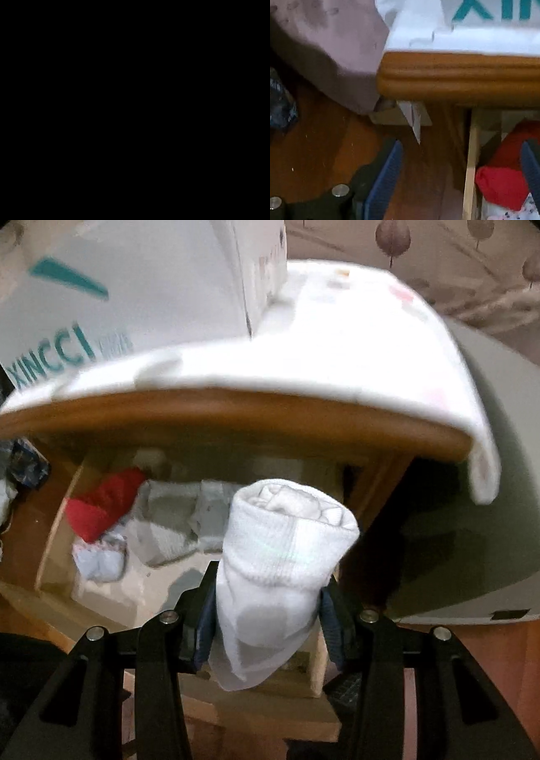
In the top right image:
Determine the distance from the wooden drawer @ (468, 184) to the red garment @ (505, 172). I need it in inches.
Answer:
1.7 inches
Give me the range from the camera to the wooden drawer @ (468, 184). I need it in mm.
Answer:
254 millimetres
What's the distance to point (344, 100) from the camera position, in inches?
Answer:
27.6 inches
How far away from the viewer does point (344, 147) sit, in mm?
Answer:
725 millimetres
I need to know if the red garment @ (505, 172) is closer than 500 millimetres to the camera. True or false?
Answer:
true
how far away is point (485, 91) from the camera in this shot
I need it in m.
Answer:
0.151 metres
